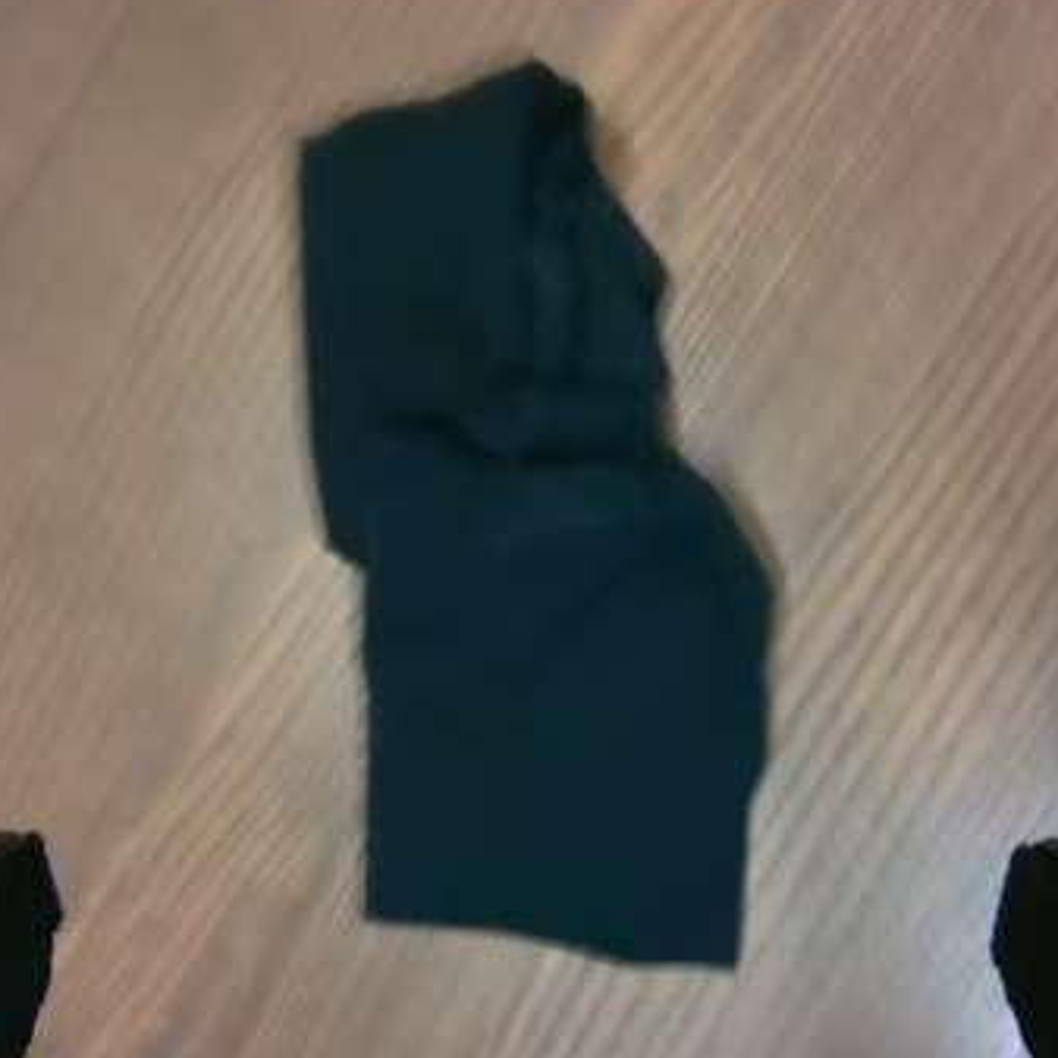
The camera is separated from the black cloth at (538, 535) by 38.9 cm.
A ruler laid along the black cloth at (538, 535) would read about 33.8 cm.
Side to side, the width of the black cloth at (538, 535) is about 15.4 cm.
